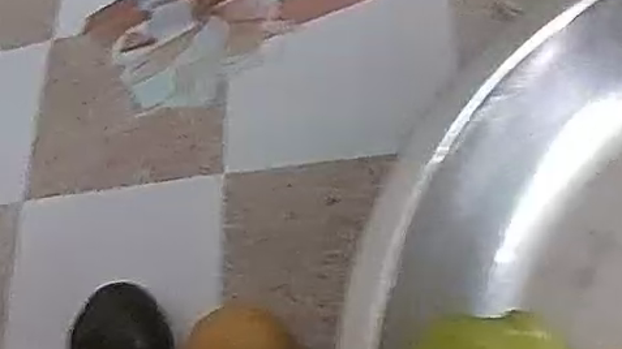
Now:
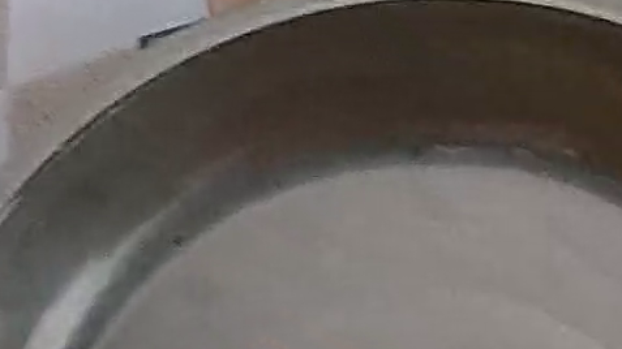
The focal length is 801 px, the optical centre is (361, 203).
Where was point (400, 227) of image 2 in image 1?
out of view
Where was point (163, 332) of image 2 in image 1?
out of view
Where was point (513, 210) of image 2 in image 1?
out of view
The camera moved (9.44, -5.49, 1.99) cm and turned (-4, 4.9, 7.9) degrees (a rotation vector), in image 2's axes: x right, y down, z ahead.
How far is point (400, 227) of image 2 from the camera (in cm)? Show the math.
Same point in image 1: out of view, so can't triangulate
Estimated depth ≈ 17.6 cm
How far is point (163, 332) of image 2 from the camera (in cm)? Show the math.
Same point in image 1: out of view, so can't triangulate
Estimated depth ≈ 17.6 cm
